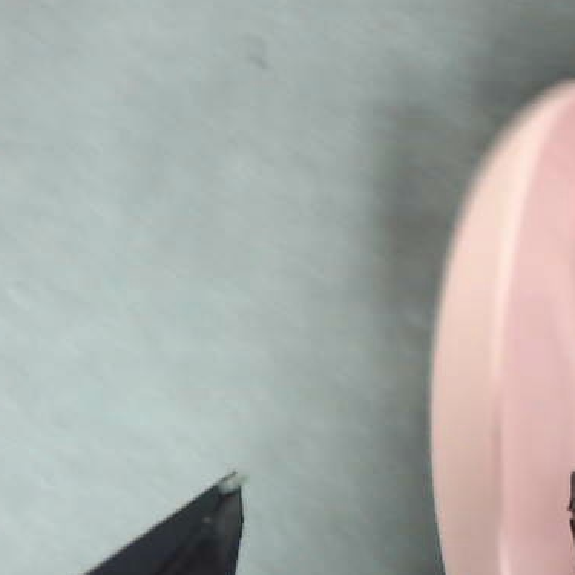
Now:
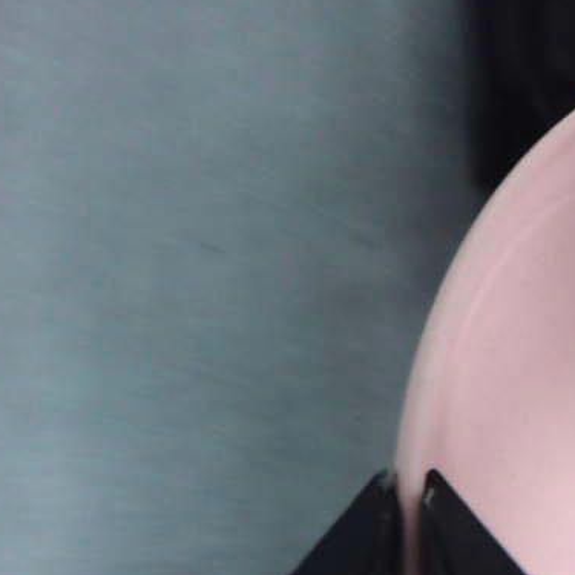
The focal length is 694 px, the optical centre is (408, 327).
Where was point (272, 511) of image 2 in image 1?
out of view
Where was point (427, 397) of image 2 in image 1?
moved
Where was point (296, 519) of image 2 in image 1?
out of view
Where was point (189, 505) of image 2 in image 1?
out of view
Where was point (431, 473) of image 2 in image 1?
on the gripper
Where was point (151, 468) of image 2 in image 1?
out of view
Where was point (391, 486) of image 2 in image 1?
on the gripper
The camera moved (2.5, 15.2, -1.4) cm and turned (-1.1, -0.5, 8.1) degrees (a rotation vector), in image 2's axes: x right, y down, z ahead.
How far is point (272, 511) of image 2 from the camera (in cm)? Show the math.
In image 1: out of view, so can't triangulate
Depth ≈ 32.1 cm
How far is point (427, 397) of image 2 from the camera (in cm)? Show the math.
In image 1: it moved, so can't triangulate
Depth ≈ 14.6 cm
